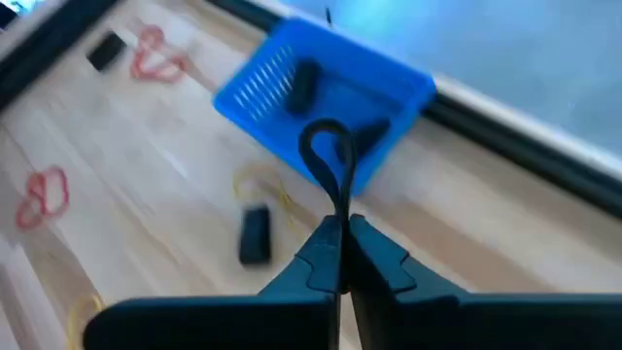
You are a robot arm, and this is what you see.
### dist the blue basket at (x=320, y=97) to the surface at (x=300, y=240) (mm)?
140 mm.

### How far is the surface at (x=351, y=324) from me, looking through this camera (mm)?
234 mm.

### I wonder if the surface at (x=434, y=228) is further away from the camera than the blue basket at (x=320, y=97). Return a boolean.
False

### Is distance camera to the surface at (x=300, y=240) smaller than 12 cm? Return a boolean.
False

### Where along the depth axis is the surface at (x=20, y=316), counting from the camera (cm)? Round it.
31 cm.

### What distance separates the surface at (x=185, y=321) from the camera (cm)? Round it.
3 cm.

